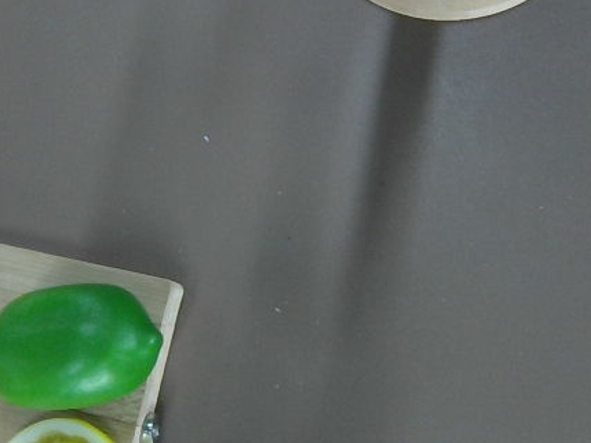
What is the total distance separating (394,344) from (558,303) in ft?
0.26

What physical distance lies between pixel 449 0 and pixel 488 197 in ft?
0.32

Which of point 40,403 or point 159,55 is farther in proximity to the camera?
point 159,55

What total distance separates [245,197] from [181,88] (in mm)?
66

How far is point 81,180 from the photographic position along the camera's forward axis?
0.33 metres

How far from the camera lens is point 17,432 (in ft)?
0.93

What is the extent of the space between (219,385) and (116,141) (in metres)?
0.13

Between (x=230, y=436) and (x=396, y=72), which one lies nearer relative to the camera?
(x=230, y=436)

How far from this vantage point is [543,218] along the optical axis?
11.52 inches

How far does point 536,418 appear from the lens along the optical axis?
0.900ft

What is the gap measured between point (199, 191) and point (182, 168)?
1.5cm

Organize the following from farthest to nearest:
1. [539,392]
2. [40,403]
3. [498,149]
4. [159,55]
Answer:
[159,55], [498,149], [539,392], [40,403]

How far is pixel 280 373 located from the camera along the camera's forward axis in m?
0.29

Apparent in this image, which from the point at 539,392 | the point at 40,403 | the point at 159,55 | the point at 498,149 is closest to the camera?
the point at 40,403

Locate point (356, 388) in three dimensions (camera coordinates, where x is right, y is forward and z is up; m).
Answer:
(0.028, 0.287, -0.077)

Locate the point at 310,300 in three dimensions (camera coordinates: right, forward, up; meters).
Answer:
(0.007, 0.298, -0.037)

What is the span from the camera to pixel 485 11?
0.32 m

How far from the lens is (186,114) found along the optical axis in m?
0.33

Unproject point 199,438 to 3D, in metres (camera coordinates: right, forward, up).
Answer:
(-0.044, 0.292, -0.100)

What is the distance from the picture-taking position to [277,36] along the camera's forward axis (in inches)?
12.93

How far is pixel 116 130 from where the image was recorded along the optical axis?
328mm

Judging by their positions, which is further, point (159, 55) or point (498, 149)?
point (159, 55)
